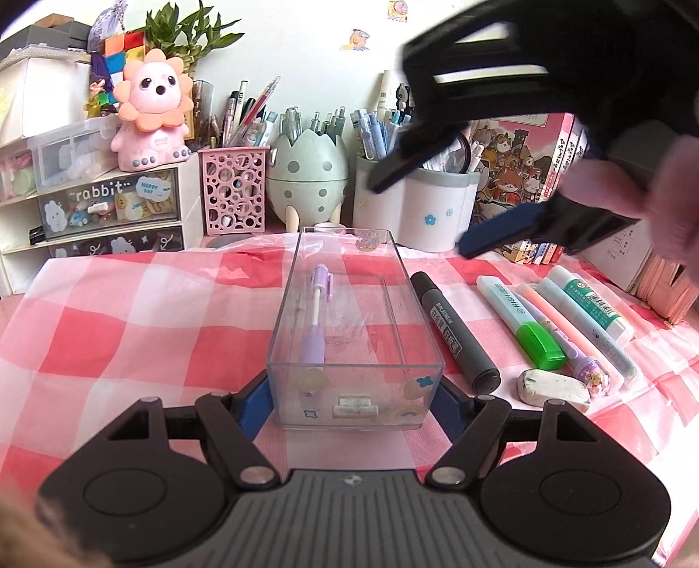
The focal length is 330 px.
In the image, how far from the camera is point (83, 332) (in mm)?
161

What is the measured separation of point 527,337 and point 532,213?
117 mm

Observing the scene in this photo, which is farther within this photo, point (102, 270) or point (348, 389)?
point (102, 270)

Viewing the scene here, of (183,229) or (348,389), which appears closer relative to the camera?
(348,389)

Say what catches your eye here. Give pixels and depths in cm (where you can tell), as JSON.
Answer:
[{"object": "lilac pen", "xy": [316, 316]}, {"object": "checked cloth", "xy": [132, 314], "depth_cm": 18.8}, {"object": "clear box", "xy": [354, 409]}]

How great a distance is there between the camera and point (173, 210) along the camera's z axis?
22.9 centimetres

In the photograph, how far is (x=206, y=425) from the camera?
7.6 cm

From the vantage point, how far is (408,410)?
5.19 inches

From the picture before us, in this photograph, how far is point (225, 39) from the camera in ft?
0.809

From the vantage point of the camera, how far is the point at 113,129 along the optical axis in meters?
0.186

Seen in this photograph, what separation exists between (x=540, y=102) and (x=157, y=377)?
8.51 inches

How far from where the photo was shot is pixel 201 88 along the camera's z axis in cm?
25.2

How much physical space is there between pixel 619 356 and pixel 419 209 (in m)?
0.231

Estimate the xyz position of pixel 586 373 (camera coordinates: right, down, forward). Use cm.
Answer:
(15.8, 4.7, 17.5)

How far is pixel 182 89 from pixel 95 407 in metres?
0.249

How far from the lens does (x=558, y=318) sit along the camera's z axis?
231mm

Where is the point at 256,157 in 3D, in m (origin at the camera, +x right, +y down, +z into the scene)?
(-0.099, -0.153, 0.306)

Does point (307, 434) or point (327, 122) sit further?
point (327, 122)
